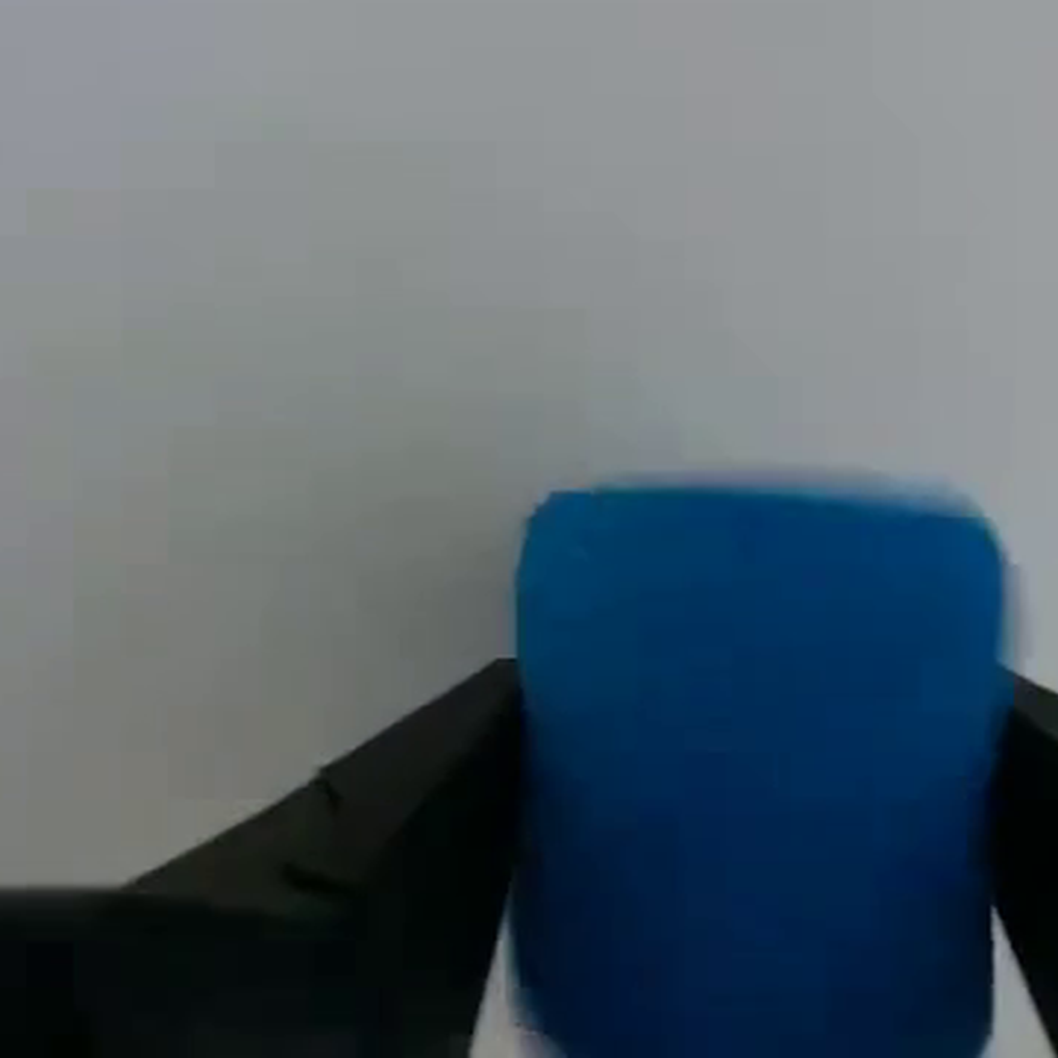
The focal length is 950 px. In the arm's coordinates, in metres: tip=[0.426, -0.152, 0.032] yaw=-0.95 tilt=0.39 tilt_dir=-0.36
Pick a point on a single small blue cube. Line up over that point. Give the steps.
Single small blue cube: at (759, 756)
Spot straight below the gripper: (734, 698)
Gap right in the image: about -0.009 m, after correcting for the viewing angle (in raw pixels, the point is right of the landing spot)
Gap up in the image: about 0.003 m
Image right, in the arm's axes = (cos(yaw), sin(yaw)) = (cos(-0.95), sin(-0.95)) = (0.582, -0.813)
Image up, in the arm's axes = (-sin(yaw), cos(yaw)) = (0.813, 0.582)
Move = gap right * image right + gap up * image up = -0.009 * (0.582, -0.813) + 0.003 * (0.813, 0.582) = (-0.003, 0.009) m
Goal = tip + move = (0.426, -0.152) + (-0.003, 0.009) = (0.423, -0.143) m
Length of the move = sqrt((-0.003)^2 + 0.009^2) = 0.009 m
Lined up before moving (within 0.02 m)? 0.009 < 0.02, so yes
